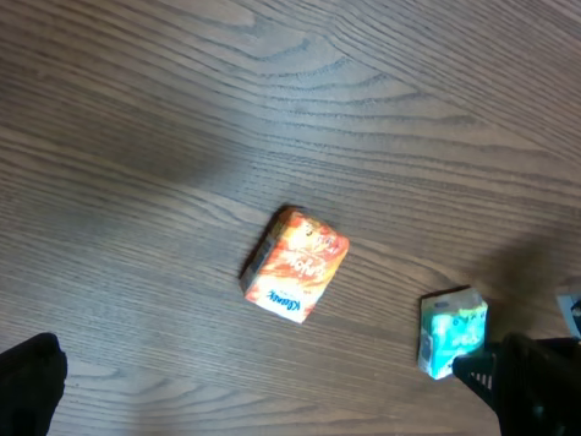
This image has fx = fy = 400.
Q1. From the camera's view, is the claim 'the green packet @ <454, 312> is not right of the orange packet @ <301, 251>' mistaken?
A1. yes

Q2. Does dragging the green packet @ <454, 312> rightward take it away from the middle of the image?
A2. yes

